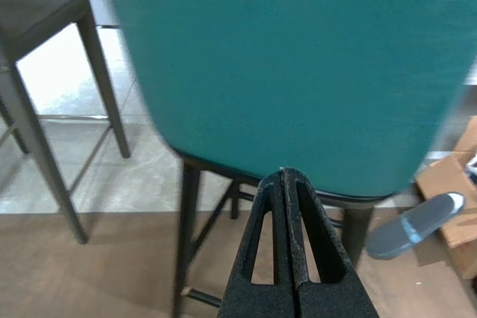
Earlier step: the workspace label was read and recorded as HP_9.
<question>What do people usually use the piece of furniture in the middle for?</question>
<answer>It is normally used for sitting on.</answer>
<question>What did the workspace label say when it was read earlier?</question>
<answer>HP_9</answer>
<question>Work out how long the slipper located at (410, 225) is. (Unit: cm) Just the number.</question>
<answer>30</answer>
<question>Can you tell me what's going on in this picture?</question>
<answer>A dark gripper points toward a teal-backed chair with dark legs, with part of another dark-legged seat on the left and a grey-blue shoe-like item and cardboard on the right.</answer>
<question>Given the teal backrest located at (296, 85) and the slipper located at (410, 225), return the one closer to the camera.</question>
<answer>teal backrest</answer>
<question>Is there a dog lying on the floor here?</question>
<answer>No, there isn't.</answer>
